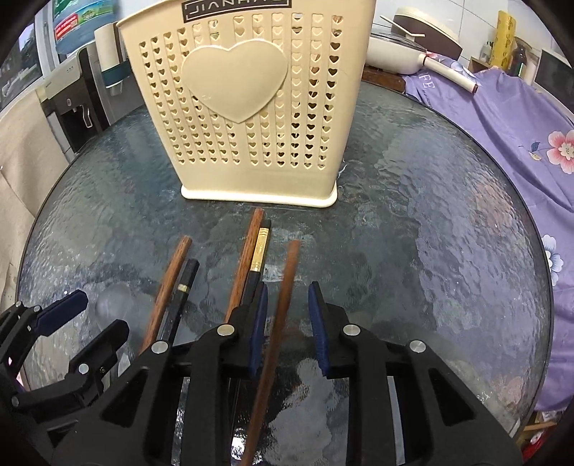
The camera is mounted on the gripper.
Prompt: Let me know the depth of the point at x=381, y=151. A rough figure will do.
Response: Roughly 0.22 meters from the viewpoint.

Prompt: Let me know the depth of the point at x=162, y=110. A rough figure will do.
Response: Roughly 0.11 meters from the viewpoint.

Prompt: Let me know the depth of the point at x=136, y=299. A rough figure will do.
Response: Roughly 0.13 meters from the viewpoint.

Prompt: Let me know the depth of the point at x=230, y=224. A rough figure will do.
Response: Roughly 0.16 meters from the viewpoint.

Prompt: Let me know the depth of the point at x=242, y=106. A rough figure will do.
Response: Roughly 0.11 meters from the viewpoint.

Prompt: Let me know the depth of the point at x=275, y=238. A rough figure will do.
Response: Roughly 0.16 meters from the viewpoint.

